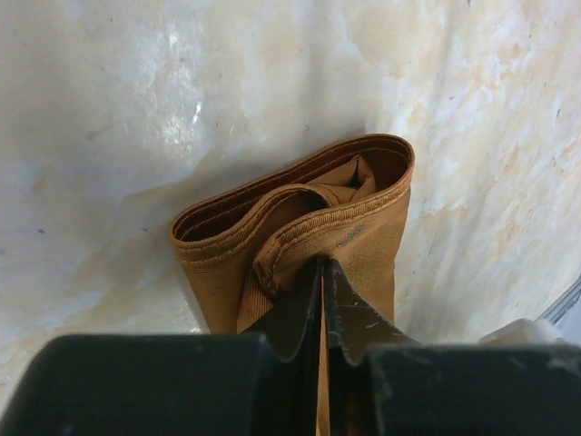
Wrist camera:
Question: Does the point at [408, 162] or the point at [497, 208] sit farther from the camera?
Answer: point at [497, 208]

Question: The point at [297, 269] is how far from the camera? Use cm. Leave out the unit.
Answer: 12.3

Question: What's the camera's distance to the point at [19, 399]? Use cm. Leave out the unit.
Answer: 3.3

